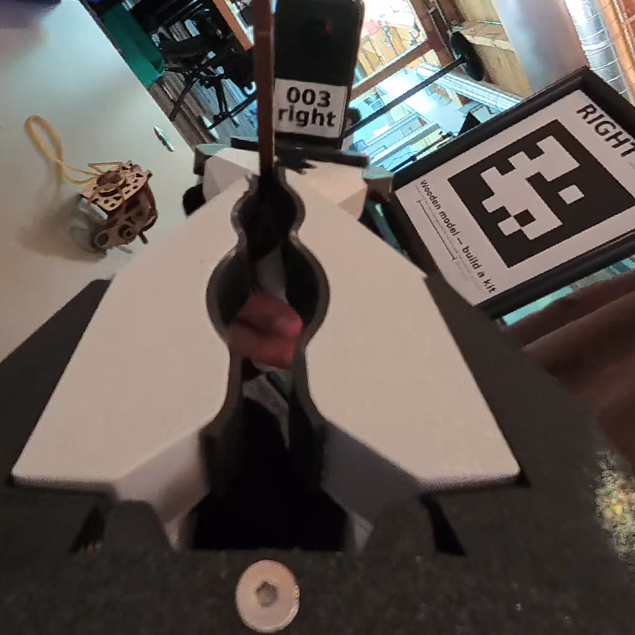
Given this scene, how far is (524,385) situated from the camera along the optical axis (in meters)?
0.082

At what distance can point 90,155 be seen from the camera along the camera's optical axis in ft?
1.245

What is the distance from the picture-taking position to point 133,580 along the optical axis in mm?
54

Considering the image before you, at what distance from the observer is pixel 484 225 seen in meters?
0.640

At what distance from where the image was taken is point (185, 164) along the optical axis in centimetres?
58.8

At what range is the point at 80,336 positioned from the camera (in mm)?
82

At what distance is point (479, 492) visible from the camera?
0.069 m

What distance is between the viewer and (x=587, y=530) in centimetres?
6.7

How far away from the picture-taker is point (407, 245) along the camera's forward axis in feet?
2.210

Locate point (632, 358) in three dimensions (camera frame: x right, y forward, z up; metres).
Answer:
(0.175, 0.319, -0.017)
